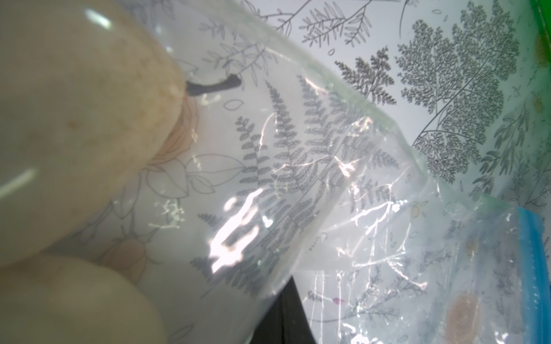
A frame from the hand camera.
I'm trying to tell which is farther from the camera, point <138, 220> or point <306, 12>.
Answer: point <306, 12>
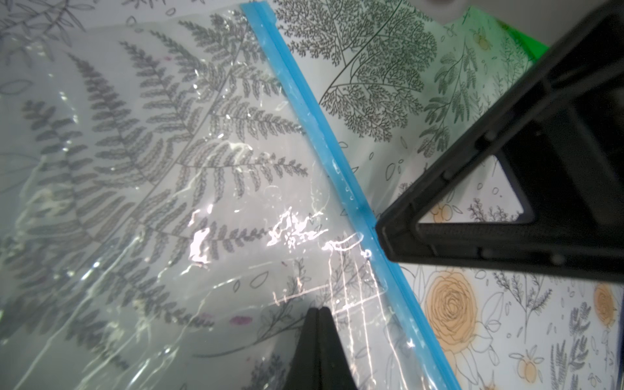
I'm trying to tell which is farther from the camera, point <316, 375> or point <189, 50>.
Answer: point <189, 50>
